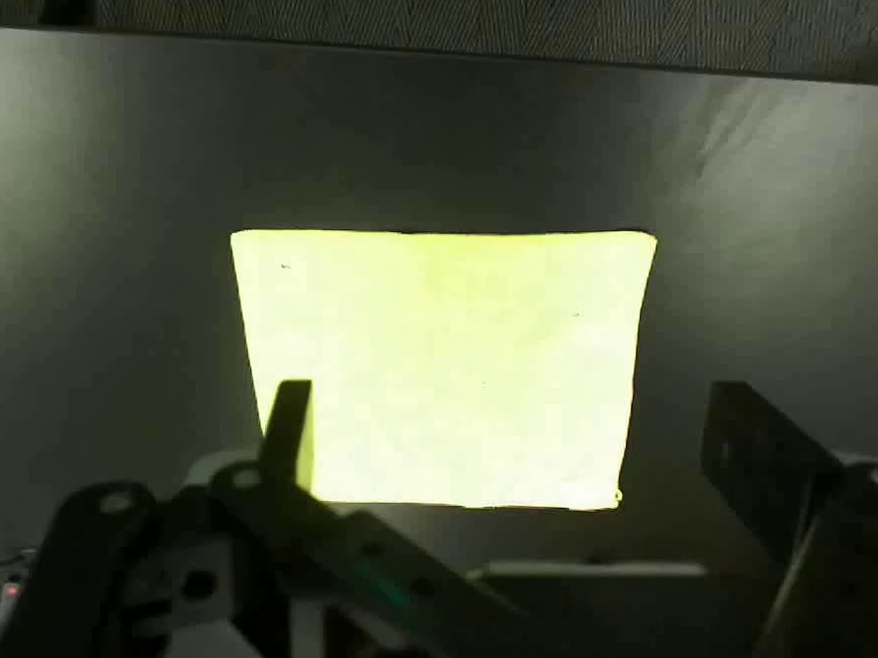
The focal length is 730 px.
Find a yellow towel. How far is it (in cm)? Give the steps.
Pixel: (456, 333)
Edges: (252, 369), (632, 370)
Size in pixels = sqrt((632 - 252)^2 + (370 - 369)^2) = 380 px
True size: about 36.0 cm
Distance = focal length * true size / size in pixels = 730 * 36.0 / 380 = 69.2 cm
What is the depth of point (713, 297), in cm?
63.6
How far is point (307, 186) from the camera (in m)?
0.608
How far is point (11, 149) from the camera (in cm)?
60.4
